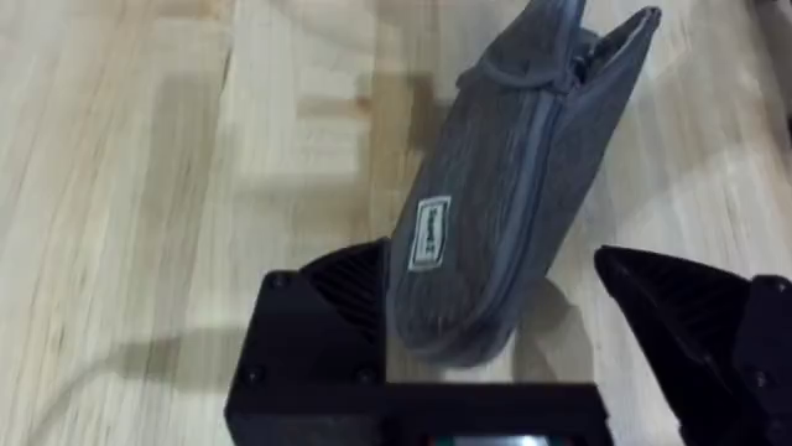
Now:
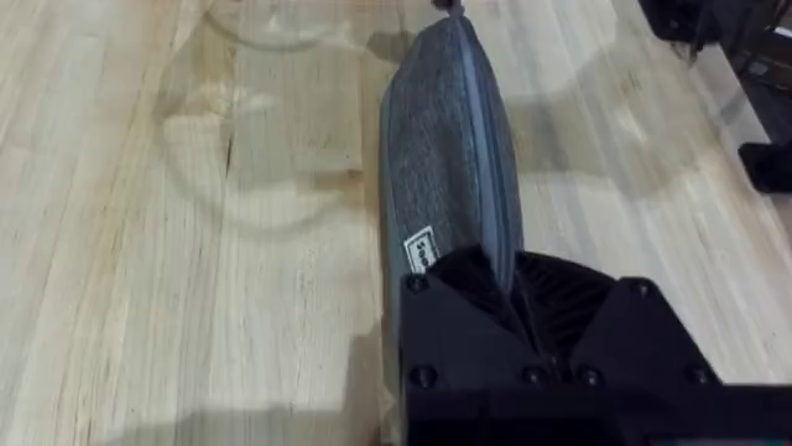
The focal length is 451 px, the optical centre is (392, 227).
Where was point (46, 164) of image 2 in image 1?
[26, 55]
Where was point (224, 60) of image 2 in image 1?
out of view
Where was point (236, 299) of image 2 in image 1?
[223, 221]
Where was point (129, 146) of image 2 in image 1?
[117, 46]
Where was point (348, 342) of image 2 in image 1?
hidden
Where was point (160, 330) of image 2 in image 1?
[140, 245]
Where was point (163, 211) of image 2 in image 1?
[151, 120]
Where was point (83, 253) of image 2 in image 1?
[63, 156]
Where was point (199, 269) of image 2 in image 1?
[186, 186]
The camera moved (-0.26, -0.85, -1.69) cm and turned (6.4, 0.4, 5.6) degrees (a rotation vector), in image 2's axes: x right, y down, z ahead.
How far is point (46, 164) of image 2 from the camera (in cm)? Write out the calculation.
In image 1: (26, 55)
Lens distortion: small
With the camera's turn undone = (26, 55) rotated by (-6.4, -0.4, -5.6) degrees = (20, 145)
Disparity in x = 20 − 46 = -26 px
Pixels from centre = 20 − 392 = -372 px
Depth = (focal length × move right − pixels from centre × move ahead) / disparity = (451 × (-0.26) − (-372) × (-1.69)) / (-26) = (-117.26 − 628.68) / (-26) = -745.94 / (-26) = 28.7 cm
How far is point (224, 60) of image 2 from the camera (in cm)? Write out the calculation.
In image 1: out of view, so can't triangulate
Depth ≈ 34.1 cm
